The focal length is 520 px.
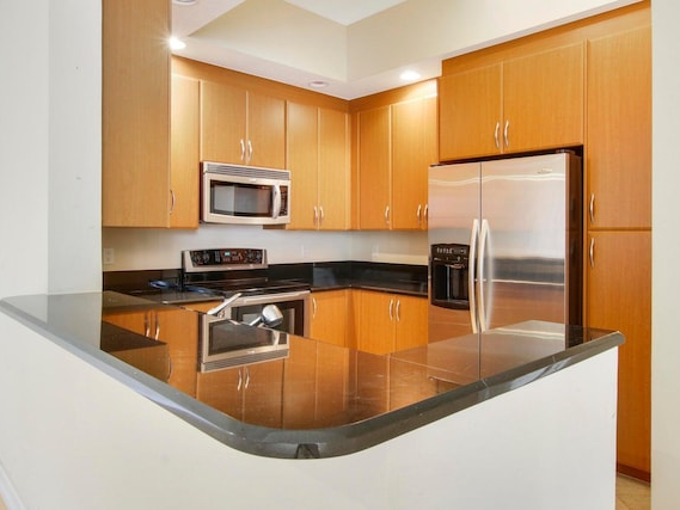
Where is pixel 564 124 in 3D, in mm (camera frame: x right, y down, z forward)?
(1249, -724, 2890)

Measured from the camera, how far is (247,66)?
3.50m

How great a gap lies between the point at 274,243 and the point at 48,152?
94.9 inches

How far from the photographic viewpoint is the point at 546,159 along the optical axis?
9.24 ft

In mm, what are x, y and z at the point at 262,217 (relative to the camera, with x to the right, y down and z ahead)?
(-565, -269, 3748)

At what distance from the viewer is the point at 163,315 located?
1.64m

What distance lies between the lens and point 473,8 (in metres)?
3.13

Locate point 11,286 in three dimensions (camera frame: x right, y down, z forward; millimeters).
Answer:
(-1466, 139, 2281)

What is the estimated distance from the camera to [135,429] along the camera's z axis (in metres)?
1.05

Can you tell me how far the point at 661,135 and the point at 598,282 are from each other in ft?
3.44

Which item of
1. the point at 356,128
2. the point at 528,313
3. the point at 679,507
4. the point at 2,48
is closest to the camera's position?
the point at 679,507

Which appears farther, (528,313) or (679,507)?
(528,313)

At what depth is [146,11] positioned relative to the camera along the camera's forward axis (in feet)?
6.95

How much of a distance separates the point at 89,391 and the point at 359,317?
2936mm

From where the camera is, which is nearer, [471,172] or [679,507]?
[679,507]

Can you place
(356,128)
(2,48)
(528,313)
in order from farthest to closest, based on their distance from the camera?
(356,128)
(528,313)
(2,48)

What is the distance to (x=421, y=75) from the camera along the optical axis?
3.72m

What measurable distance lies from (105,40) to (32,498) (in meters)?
1.72

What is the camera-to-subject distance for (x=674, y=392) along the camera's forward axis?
6.22 feet

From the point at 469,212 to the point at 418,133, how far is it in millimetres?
968

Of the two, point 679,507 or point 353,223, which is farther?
point 353,223

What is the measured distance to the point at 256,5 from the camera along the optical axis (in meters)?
3.32

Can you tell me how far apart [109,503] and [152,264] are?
2.54m
